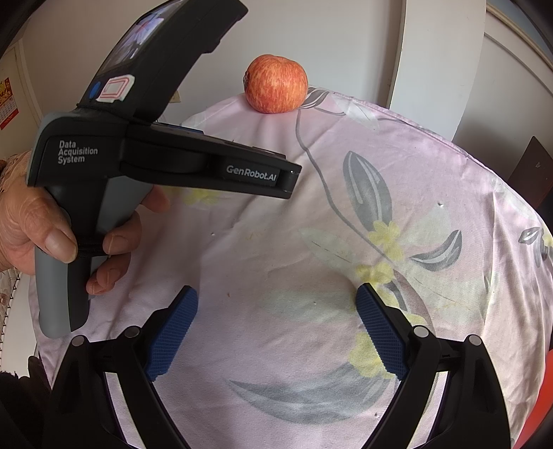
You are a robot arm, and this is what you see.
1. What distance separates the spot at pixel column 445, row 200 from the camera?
6.2 in
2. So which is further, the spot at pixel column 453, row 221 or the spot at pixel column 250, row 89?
the spot at pixel column 250, row 89
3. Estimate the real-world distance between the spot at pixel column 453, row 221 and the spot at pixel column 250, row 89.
9.9 in
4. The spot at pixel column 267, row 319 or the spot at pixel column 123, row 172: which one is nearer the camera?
the spot at pixel column 123, row 172
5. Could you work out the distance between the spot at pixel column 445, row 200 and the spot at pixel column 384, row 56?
28.3 in
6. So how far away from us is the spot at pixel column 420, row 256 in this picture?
5.0 in
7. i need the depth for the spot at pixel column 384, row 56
20.7 in
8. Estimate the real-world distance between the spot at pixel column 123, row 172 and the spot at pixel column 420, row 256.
6.8 in
